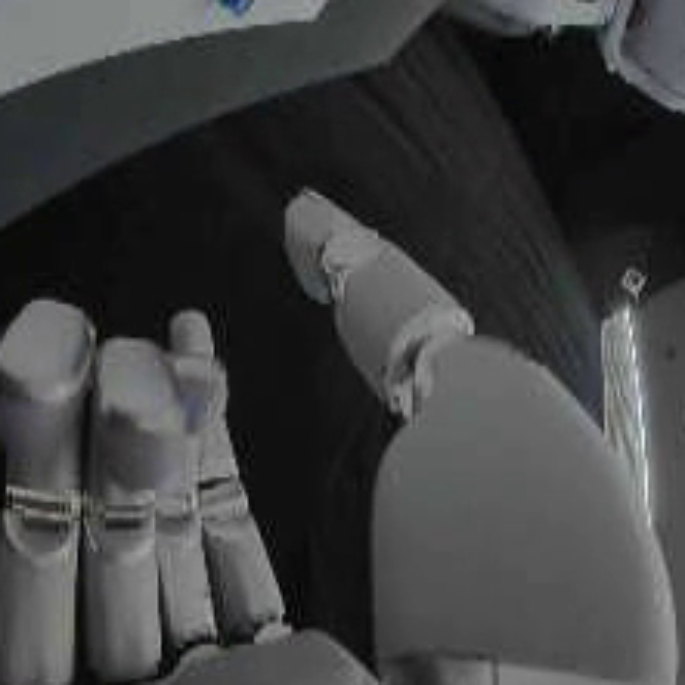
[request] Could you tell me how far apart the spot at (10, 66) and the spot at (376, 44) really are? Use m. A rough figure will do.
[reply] 0.61
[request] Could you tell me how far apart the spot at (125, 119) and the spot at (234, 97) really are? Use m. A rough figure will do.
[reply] 0.15
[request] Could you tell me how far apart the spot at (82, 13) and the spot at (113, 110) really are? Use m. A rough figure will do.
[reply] 0.11
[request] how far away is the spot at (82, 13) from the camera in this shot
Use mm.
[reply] 158
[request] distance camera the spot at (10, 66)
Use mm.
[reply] 142
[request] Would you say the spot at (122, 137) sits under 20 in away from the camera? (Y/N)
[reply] Y
